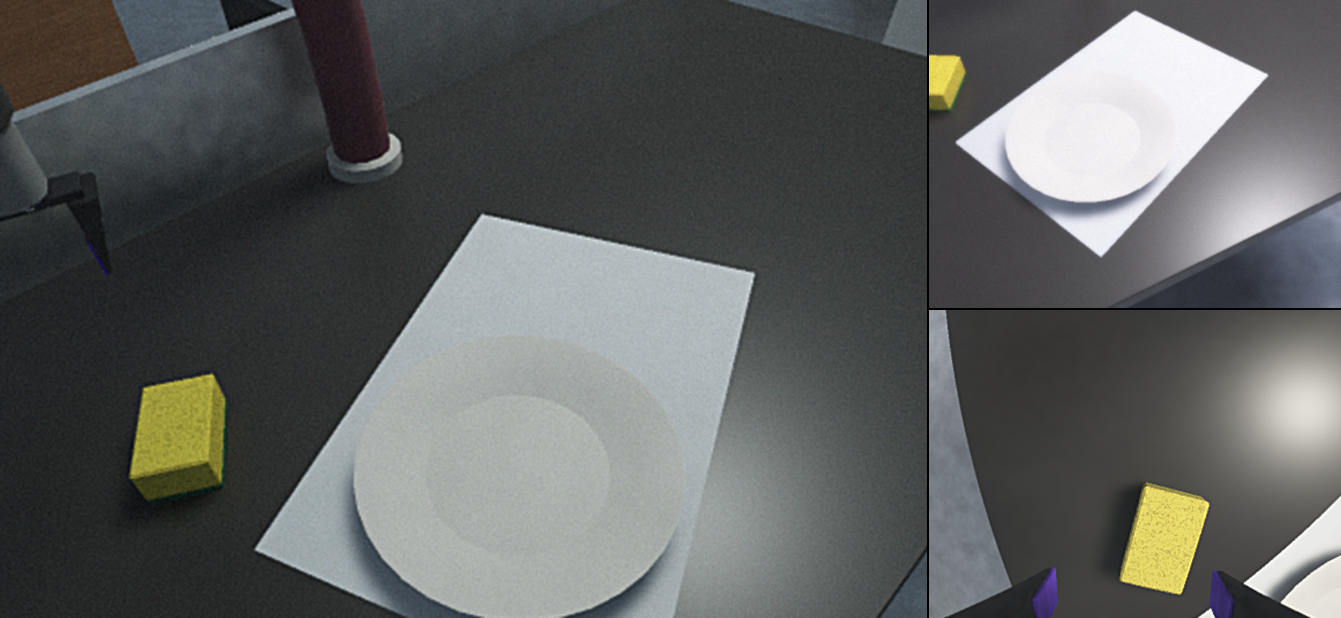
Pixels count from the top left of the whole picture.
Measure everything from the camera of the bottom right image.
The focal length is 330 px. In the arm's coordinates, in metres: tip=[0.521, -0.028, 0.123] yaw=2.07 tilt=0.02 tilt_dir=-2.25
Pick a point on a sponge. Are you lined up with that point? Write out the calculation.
Sponge: at (1164, 538)
Going straight down, the gripper lands at: (1136, 508)
Offset right in the image ≈ 0.024 m
Offset up in the image ≈ -0.017 m
Image right, in the arm's axes = (cos(yaw), sin(yaw)) = (cos(2.07), sin(2.07)) = (-0.479, 0.878)
Image up, in the arm's axes = (-sin(yaw), cos(yaw)) = (-0.878, -0.479)
Move = offset right * image right + offset up * image up = 0.024 * (-0.479, 0.878) + (-0.017) * (-0.878, -0.479) = (0.003, 0.029) m
Goal = tip + move = (0.521, -0.028) + (0.003, 0.029) = (0.524, 0.001) m
Distance to move = sqrt(0.003^2 + 0.029^2) = 0.029 m
Lined up (within 0.02 m)? 0.029 >= 0.02, so no
